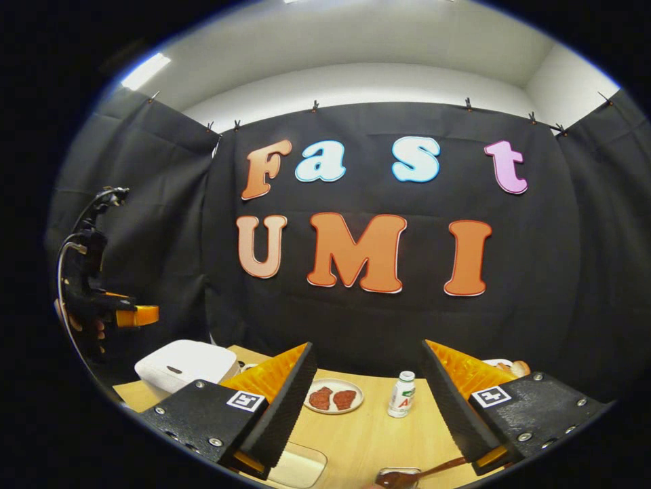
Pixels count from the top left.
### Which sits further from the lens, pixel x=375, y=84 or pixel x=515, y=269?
pixel x=375, y=84

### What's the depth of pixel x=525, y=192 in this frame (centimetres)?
about 53.8 cm

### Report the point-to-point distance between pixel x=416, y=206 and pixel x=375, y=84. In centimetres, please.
about 87.0 cm

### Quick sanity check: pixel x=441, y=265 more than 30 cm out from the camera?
yep

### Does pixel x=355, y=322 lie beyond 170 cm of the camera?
nope

